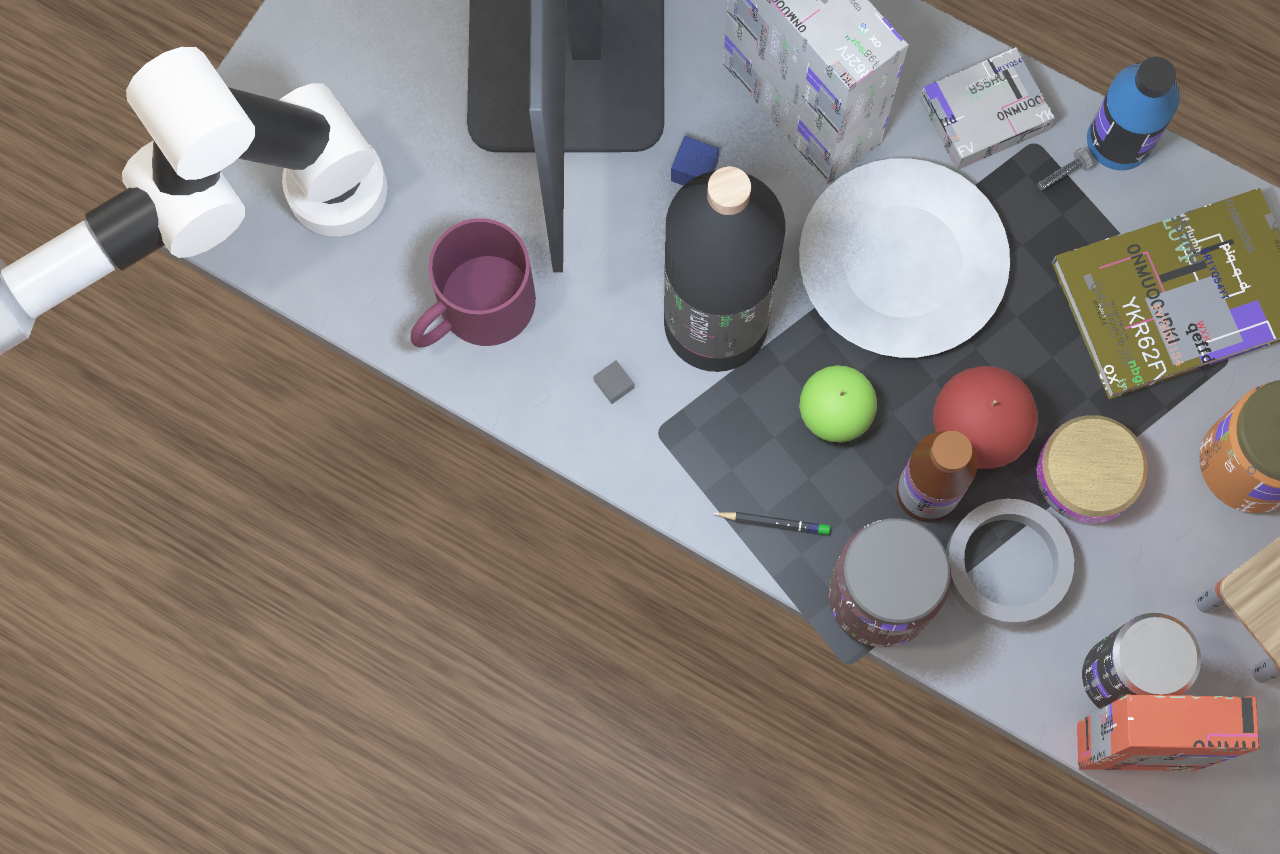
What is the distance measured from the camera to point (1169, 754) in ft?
4.909

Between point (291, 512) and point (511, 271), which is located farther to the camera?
point (291, 512)

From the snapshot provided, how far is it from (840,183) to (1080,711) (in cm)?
48.2

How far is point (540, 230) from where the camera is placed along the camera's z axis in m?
1.740

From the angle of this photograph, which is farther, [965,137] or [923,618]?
[965,137]

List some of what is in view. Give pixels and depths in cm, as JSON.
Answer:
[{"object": "can", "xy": [1091, 469], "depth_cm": 164.8}, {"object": "cube", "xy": [693, 160], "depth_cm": 172.2}]

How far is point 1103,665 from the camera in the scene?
1.559 meters

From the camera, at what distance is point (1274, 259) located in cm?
171.0

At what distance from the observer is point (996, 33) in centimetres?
276.8

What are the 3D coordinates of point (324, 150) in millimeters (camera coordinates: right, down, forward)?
(-249, -218, 1611)

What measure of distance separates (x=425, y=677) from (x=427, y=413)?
1.122 feet

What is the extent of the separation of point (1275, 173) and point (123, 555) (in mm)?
1588

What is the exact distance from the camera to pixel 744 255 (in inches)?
57.70

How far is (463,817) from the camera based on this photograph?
2.509 m

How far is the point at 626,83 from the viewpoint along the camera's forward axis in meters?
1.763

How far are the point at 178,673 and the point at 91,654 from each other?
11.3 centimetres

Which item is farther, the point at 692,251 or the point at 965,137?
the point at 965,137

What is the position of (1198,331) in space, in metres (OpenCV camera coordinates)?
(0.464, -0.079, 1.695)
